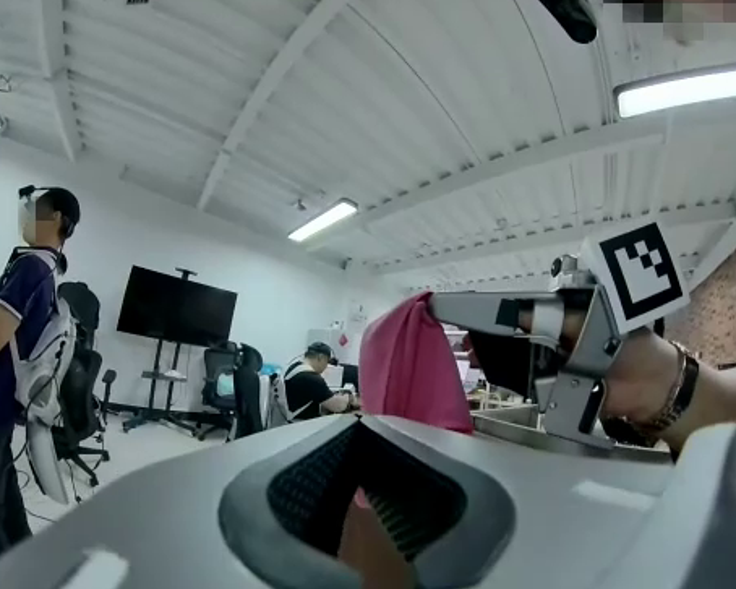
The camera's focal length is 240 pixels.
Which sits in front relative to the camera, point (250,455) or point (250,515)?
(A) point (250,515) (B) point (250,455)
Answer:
A
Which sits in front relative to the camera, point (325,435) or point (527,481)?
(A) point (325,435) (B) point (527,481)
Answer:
B
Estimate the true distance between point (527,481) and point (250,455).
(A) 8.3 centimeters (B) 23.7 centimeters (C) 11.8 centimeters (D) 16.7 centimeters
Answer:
A
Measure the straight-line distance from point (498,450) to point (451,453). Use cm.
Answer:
1.6 centimeters
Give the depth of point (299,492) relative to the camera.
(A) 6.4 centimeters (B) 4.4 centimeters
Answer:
A
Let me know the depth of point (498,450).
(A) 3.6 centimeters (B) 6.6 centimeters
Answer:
B
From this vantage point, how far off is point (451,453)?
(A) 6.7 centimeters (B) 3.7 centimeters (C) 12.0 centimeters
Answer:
A
